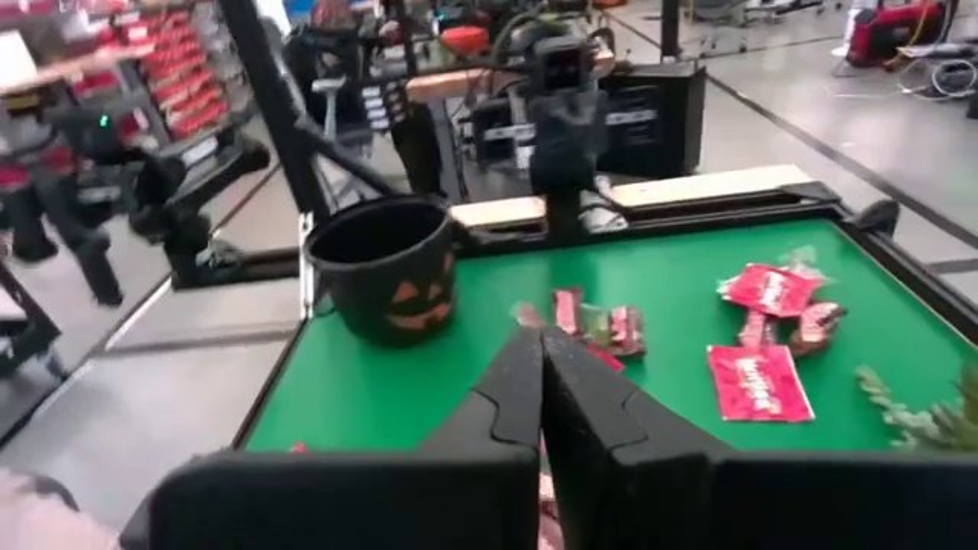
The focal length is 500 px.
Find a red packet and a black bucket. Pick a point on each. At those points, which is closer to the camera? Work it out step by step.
Red packet: pixel (761, 396), depth ≈ 44.7 cm
Black bucket: pixel (385, 265), depth ≈ 50.2 cm
Compare the depths: 44.7 < 50.2
Answer: red packet
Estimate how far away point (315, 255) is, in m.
0.583
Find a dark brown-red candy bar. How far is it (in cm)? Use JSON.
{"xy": [627, 346], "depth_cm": 50.5}
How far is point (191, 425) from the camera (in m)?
1.712
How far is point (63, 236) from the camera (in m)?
0.590
